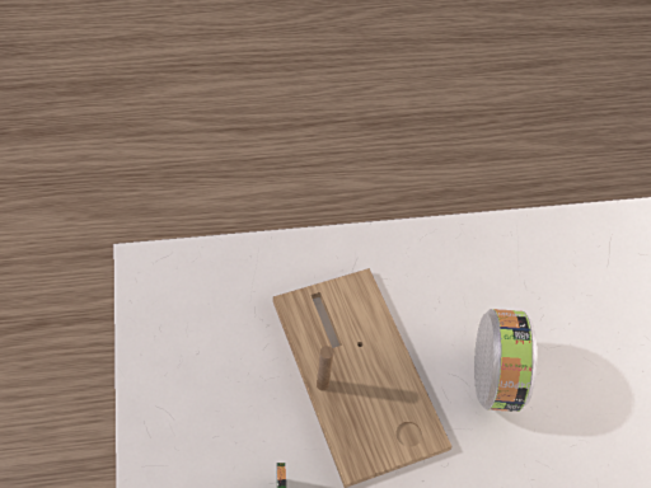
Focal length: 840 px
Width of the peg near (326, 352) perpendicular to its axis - 1.1 cm
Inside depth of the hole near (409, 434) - 0.3 cm
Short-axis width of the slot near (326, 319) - 1.0 cm
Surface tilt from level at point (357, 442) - 0°
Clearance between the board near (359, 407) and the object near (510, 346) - 3.7 cm
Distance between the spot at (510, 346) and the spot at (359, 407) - 14.0 cm
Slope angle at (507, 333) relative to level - 5°
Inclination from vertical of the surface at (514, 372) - 50°
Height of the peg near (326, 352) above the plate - 6.6 cm
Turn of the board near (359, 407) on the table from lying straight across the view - 69°
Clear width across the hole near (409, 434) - 2.2 cm
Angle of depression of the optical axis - 57°
